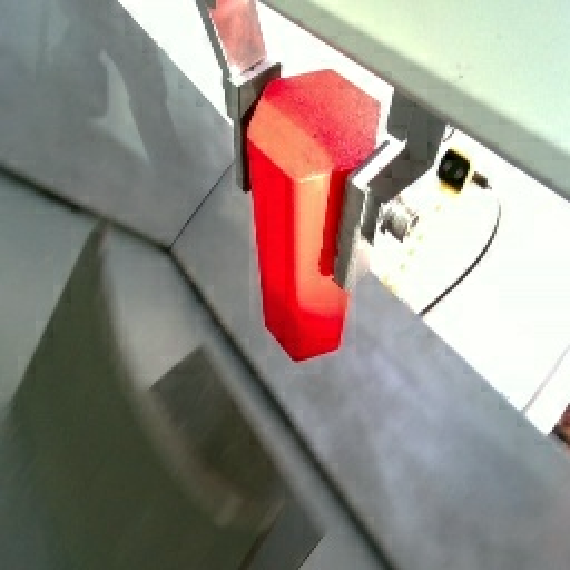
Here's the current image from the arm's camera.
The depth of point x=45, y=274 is 0.25 m.
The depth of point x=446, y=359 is 0.39 m.
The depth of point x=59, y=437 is 0.14 m.
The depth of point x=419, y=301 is 0.53 m.
